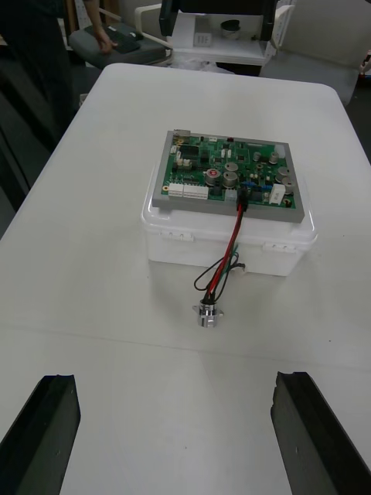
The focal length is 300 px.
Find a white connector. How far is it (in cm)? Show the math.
Position in the image: (188, 191)
Endpoints: (183, 190), (208, 193)
Apparent size = sqrt((208 - 183)**2 + (193 - 190)**2) = 25 px
Real size ~ 3.1 cm
Depth = focal length * real size / apparent size = 300 * 3.1 / 25 = 37.2 cm
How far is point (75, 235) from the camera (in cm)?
52.0
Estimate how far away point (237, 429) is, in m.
0.35
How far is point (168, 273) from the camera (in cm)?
48.2
